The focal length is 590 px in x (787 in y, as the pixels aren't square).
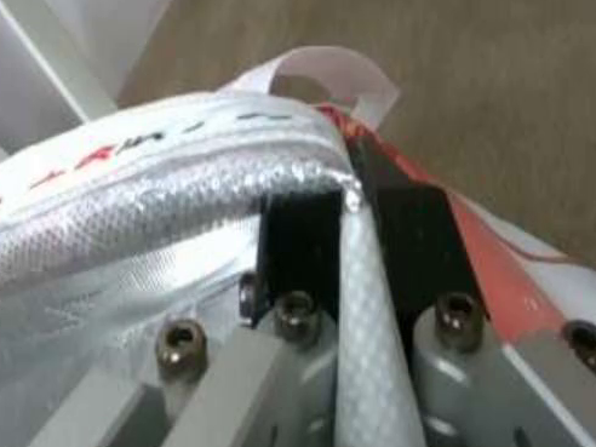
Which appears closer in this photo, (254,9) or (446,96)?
(446,96)

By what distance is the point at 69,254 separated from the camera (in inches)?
4.95

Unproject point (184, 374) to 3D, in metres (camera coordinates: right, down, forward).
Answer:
(-0.018, 0.017, 0.093)

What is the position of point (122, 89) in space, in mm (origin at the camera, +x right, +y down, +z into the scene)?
(-442, -255, 1461)

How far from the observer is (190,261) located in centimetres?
13.1

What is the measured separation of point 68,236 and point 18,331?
0.031 meters

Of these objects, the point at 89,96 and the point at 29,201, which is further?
the point at 89,96

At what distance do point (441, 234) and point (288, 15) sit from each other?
3.903 feet

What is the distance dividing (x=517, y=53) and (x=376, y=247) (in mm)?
909

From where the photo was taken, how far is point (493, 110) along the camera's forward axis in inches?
35.72

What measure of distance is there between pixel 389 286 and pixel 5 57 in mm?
1391

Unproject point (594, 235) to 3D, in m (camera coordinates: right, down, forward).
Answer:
(0.378, 0.011, 0.755)

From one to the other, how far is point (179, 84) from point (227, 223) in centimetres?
126.9

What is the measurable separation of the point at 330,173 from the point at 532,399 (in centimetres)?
5.2

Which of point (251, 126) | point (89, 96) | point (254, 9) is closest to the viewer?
point (251, 126)

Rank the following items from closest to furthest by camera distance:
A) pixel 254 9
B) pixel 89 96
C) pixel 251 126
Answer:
1. pixel 251 126
2. pixel 89 96
3. pixel 254 9

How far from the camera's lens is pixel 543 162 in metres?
0.831

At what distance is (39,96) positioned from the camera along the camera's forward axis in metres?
1.369

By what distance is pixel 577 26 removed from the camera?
2.930ft

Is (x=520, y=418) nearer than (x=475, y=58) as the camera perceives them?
Yes

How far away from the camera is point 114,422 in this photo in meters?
0.078

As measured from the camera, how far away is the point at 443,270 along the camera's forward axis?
0.108m

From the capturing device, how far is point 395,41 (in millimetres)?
1067
